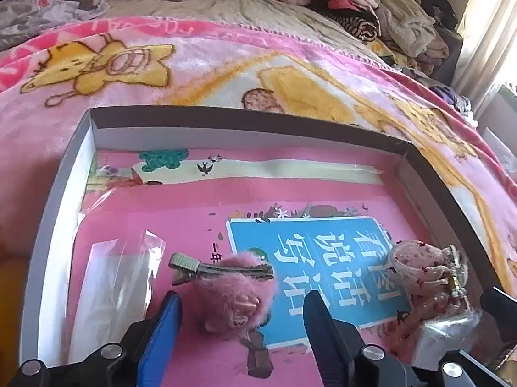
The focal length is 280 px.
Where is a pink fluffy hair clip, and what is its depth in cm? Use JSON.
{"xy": [230, 297], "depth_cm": 11.3}
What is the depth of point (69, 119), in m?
0.209
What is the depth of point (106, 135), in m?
0.184
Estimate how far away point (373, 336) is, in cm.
14.7
